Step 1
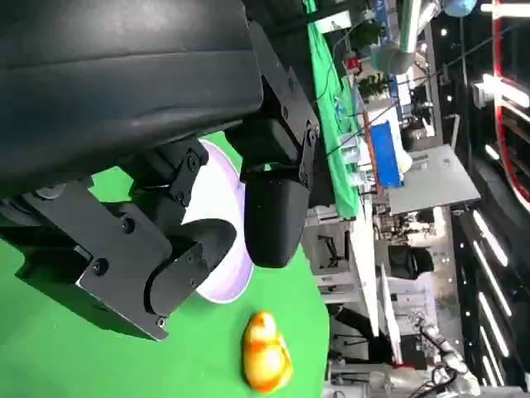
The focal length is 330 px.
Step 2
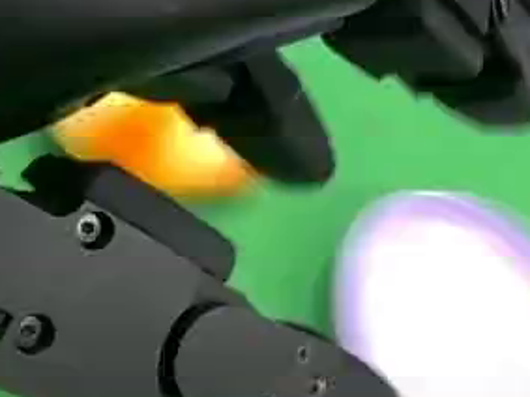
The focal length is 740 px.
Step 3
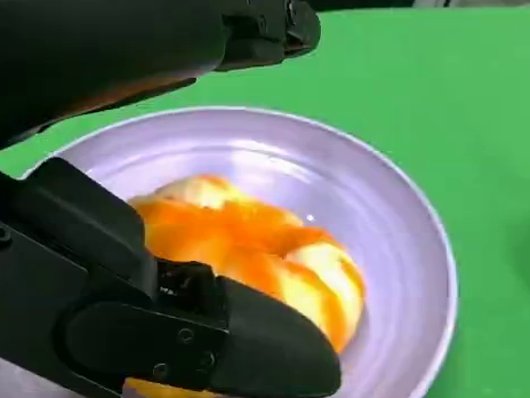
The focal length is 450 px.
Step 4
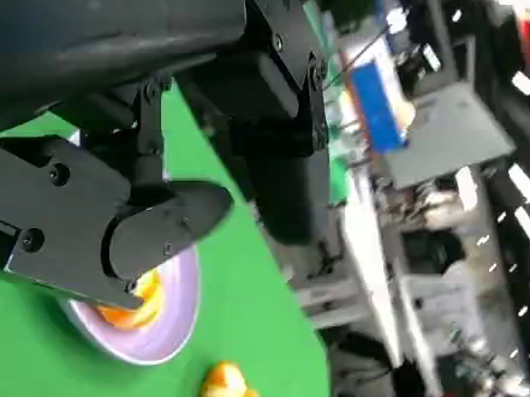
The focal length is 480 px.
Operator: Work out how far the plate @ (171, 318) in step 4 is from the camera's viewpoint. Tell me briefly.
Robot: It's 0.403 meters away.
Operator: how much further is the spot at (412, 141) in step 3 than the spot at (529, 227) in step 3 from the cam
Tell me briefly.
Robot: By about 0.052 meters.
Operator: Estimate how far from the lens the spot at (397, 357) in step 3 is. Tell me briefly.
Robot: Approximately 0.164 meters.
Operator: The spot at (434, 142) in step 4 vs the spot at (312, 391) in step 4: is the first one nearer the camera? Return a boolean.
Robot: False
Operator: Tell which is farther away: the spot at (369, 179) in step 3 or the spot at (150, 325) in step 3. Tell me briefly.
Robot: The spot at (369, 179) in step 3.
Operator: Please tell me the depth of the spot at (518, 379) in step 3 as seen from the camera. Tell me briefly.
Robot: Around 0.172 meters.
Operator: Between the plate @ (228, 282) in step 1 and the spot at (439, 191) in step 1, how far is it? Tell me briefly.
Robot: Roughly 1.244 meters in a straight line.
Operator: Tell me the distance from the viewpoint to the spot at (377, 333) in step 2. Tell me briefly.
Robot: The camera is 0.330 meters from the spot at (377, 333) in step 2.
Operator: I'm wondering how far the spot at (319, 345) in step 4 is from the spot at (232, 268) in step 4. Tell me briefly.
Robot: I'd say 0.326 meters.
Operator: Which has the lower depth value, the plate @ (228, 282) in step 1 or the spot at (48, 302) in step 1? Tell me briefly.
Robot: The closer one is the spot at (48, 302) in step 1.
